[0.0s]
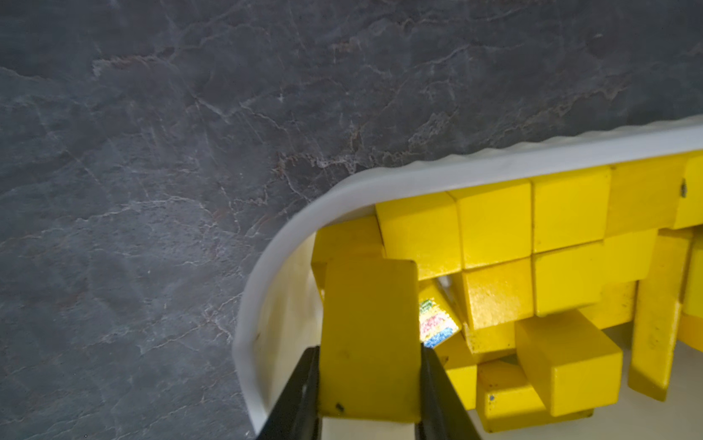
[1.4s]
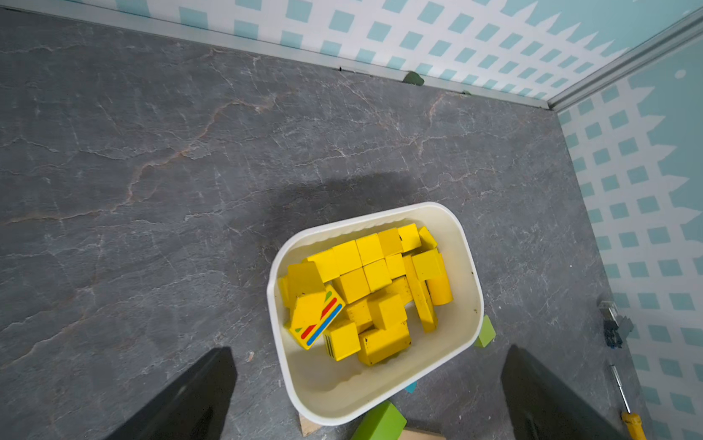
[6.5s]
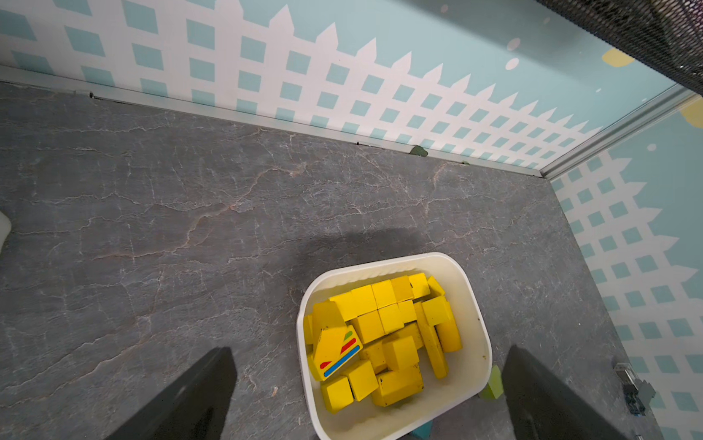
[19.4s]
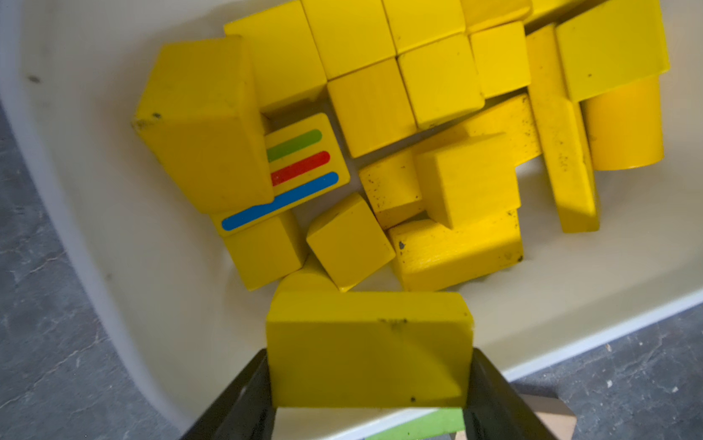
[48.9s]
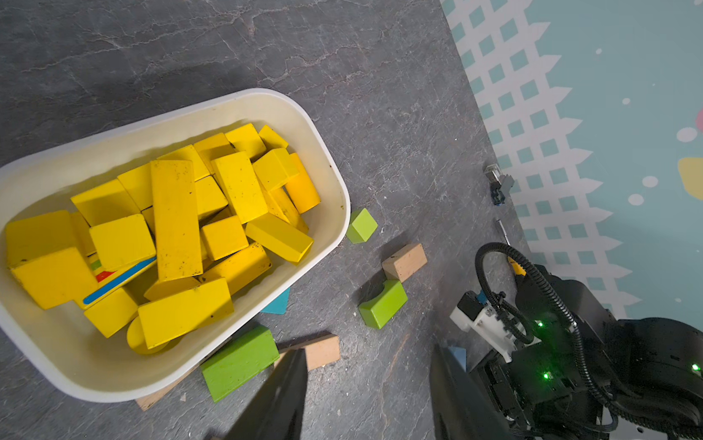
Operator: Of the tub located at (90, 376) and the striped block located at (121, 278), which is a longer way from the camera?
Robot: The striped block sits farther back.
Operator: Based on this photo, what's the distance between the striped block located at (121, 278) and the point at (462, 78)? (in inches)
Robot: Best guess: 24.9 inches.
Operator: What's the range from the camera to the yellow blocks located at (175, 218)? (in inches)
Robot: 9.4 inches or so.
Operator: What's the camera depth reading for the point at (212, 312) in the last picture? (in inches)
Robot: Maybe 9.6 inches.
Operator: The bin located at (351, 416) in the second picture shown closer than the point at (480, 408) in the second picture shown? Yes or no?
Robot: Yes.
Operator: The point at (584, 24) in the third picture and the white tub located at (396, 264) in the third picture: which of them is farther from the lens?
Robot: The white tub located at (396, 264) in the third picture is deeper.
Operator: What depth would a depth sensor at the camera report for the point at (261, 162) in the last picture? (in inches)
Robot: Close to 11.2 inches.
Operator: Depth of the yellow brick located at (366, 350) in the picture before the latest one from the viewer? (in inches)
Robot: Around 3.4 inches.
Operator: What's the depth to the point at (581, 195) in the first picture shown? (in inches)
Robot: The depth is 4.1 inches.
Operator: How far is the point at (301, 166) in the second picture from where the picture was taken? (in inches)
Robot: Somewhere near 14.0 inches.
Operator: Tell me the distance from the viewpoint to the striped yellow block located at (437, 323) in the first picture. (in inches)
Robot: The striped yellow block located at (437, 323) in the first picture sits about 4.9 inches away.
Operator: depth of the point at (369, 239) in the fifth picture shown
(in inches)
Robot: I'd say 15.3 inches.
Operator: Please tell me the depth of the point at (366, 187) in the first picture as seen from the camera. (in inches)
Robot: I'd say 2.7 inches.
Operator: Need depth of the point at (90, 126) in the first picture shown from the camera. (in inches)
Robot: 4.9 inches from the camera.
